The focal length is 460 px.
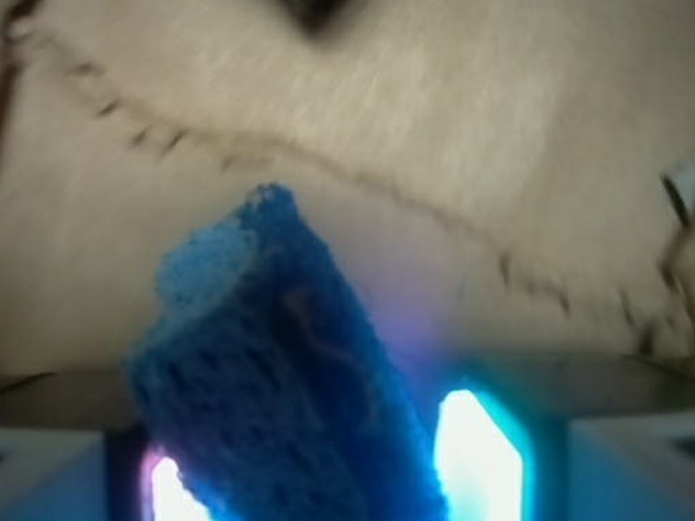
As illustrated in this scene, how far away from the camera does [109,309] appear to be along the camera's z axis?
0.06 meters

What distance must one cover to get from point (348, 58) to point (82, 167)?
0.04 meters

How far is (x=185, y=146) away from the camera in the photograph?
2.46 inches

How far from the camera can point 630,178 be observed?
68 mm

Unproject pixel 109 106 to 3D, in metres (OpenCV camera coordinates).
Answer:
(-0.034, -0.022, 0.061)

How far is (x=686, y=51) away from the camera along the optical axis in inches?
2.58

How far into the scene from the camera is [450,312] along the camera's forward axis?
6.8cm

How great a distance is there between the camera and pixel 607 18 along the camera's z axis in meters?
0.06

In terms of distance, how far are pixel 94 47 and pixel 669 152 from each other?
0.09 meters

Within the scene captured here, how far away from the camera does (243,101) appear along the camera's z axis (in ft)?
0.20

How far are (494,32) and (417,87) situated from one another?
0.01 meters

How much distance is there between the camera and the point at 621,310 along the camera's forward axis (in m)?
0.07

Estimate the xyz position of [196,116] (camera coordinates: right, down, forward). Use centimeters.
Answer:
(-2.1, -2.0, 6.2)

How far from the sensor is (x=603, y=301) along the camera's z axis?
0.07 meters

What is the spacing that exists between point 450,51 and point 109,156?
0.05 metres

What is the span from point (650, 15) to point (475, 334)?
5.4cm

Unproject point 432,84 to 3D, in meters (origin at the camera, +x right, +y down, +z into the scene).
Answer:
(0.012, -0.025, 0.064)

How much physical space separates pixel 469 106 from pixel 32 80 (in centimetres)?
6.3
